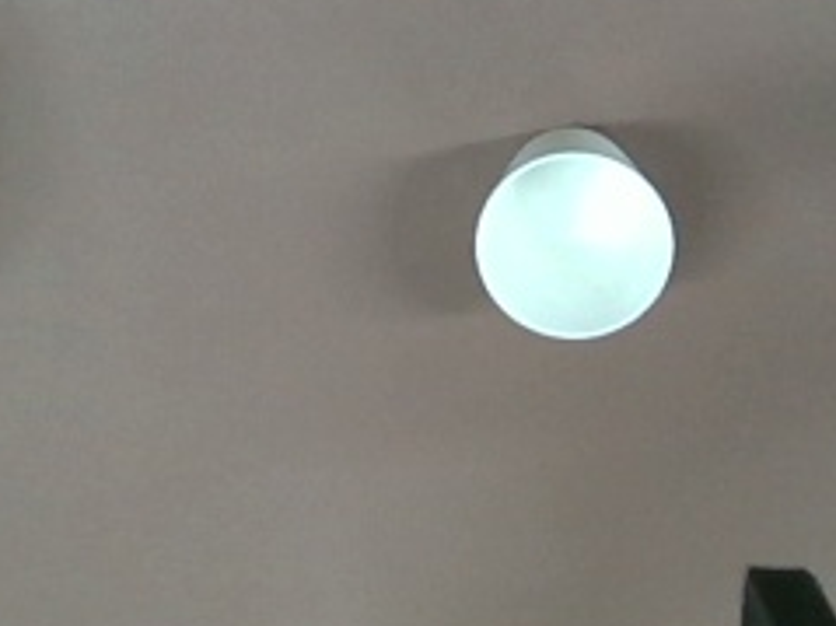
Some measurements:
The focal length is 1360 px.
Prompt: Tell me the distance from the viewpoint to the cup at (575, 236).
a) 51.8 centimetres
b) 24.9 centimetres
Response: a

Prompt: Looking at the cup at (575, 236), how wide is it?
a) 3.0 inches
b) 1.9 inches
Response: a

